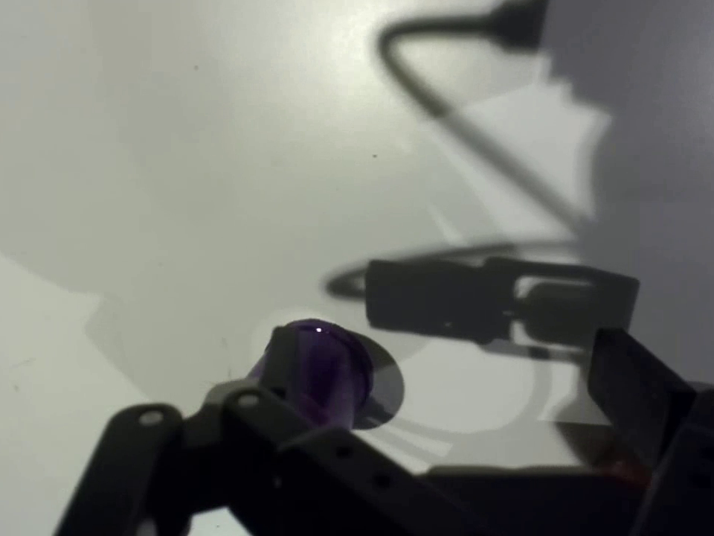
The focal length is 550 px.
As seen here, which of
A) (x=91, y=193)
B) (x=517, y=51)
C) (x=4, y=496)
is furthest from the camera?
(x=4, y=496)

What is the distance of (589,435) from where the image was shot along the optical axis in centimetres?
20.2

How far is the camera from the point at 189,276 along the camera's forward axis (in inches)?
8.85

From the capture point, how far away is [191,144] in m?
0.203

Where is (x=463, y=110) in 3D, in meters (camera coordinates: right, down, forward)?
(0.034, -0.050, 0.173)

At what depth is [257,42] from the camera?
7.21 inches

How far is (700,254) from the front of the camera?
0.170 m

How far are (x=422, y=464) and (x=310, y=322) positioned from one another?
0.250ft

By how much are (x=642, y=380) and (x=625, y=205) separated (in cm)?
6.1

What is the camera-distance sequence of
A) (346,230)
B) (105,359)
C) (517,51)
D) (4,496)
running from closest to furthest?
1. (517,51)
2. (346,230)
3. (105,359)
4. (4,496)

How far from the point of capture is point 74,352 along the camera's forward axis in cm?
25.9

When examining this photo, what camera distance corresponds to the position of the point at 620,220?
0.566ft

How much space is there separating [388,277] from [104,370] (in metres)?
0.151

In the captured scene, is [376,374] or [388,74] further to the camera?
[376,374]

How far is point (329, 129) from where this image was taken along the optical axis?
0.613 feet

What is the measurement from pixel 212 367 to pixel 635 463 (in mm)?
172

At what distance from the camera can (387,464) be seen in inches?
3.51

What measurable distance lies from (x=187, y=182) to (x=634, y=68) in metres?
0.155

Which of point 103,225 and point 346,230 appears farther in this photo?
point 103,225

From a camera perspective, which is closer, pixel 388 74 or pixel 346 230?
pixel 388 74

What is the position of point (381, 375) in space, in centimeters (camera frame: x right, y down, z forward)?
(0.9, 4.3, 21.7)

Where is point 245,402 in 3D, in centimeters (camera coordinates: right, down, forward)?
(-2.3, 2.8, 11.3)

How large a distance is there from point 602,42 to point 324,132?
0.088m
